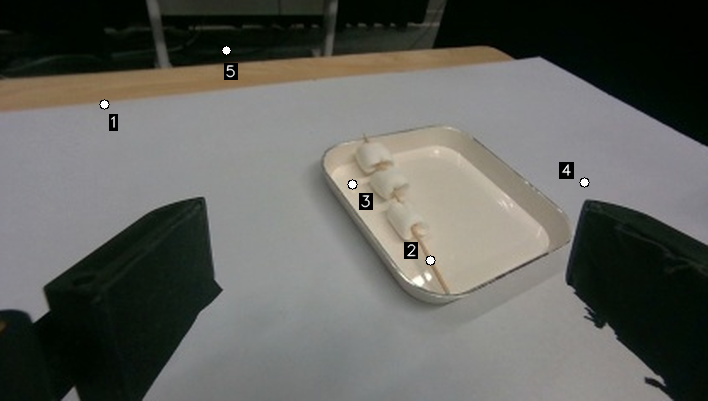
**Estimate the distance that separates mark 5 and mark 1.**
~167.0 cm

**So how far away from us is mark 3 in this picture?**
~28.6 cm

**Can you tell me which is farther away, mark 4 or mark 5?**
mark 5

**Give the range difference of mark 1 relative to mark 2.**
~7.7 cm

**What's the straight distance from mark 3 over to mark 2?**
~8.7 cm

